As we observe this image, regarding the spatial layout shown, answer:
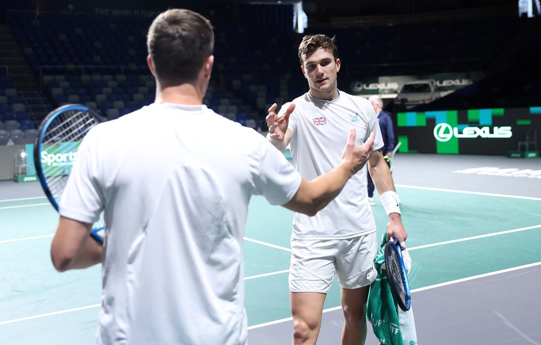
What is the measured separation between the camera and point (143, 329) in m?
1.79

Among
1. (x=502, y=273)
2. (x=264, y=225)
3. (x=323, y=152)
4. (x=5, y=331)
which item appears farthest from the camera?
(x=264, y=225)

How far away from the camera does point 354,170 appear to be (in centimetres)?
220

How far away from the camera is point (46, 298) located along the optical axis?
18.4ft

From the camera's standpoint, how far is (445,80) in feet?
85.5

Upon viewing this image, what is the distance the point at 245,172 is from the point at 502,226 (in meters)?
7.18

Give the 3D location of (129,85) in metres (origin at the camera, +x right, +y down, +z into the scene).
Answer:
(-4.67, -2.88, 21.05)

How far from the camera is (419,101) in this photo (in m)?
24.1

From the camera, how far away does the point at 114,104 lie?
63.2 feet

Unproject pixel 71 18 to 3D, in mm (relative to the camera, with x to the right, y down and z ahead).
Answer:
(-7517, -5815, 23984)

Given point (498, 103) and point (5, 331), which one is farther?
point (498, 103)

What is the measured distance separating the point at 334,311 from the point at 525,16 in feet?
83.6

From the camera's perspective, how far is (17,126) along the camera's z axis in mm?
16766

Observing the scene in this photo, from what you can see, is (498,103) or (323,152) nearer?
(323,152)

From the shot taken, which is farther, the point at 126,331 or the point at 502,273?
the point at 502,273

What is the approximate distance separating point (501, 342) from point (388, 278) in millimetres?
1302

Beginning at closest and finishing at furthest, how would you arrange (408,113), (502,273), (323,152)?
(323,152) < (502,273) < (408,113)

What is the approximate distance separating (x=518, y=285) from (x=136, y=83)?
57.7ft

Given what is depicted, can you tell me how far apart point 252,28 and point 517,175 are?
55.5 feet

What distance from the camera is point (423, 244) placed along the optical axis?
7.37m

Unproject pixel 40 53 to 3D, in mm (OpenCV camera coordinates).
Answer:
(-7868, -4076, 21766)

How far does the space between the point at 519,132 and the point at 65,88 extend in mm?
13730

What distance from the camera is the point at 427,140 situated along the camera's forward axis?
20.8 m
